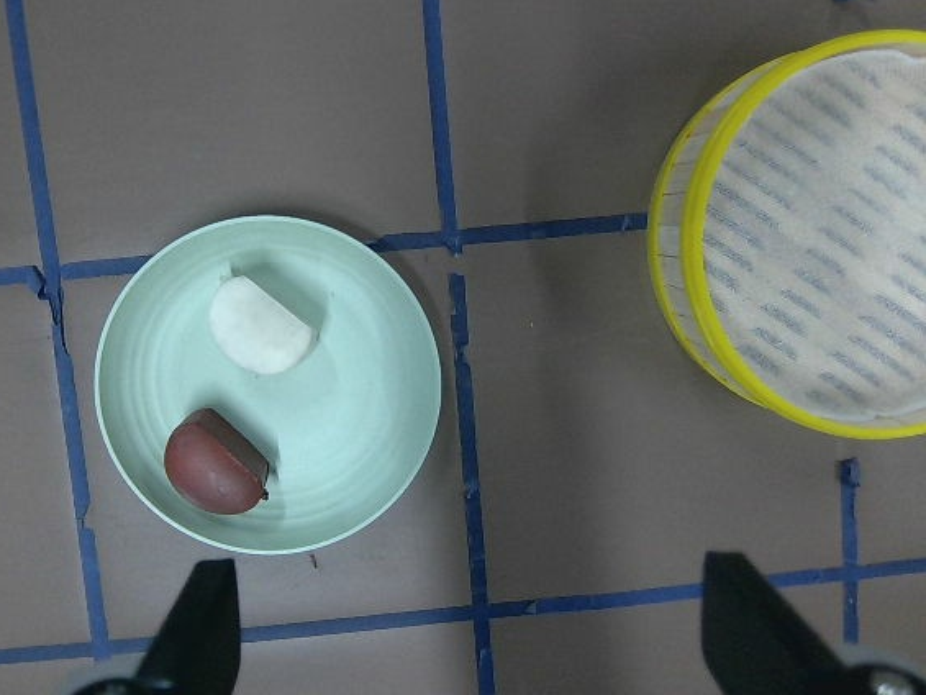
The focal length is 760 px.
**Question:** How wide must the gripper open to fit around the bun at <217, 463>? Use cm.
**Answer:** 6.5 centimetres.

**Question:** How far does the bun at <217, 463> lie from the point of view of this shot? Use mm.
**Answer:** 434 millimetres.

